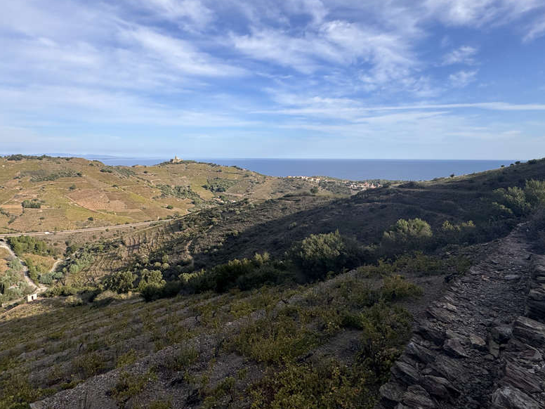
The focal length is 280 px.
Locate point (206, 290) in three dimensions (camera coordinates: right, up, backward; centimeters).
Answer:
(-574, -709, -2302)

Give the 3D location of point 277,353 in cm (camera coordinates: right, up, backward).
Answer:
(5, -469, -922)

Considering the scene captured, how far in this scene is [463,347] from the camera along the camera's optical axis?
8.17 metres

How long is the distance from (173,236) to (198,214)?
14.0 metres

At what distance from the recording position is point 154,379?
29.5 feet

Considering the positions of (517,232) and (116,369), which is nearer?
(116,369)

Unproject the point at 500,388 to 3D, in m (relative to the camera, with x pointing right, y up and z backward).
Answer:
(4.25, -3.47, -6.11)

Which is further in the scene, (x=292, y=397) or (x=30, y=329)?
(x=30, y=329)

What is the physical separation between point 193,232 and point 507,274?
52.9m

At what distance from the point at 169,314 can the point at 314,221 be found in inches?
1190

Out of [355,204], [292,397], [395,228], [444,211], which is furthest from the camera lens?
[355,204]

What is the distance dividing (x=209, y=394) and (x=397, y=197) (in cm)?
4900

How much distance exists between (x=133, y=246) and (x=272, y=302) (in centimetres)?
5591

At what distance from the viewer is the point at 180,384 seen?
8713mm

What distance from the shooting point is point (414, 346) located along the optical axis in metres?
8.15

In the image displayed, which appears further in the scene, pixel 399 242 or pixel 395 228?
pixel 395 228

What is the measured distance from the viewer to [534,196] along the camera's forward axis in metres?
29.0

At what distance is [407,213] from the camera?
1640 inches

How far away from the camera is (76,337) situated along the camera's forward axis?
623 inches

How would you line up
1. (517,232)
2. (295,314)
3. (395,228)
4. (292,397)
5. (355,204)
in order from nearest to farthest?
1. (292,397)
2. (295,314)
3. (517,232)
4. (395,228)
5. (355,204)

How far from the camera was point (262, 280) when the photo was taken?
20972mm

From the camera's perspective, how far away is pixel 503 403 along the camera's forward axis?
5.76 m

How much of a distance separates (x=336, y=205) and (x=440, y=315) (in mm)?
43961
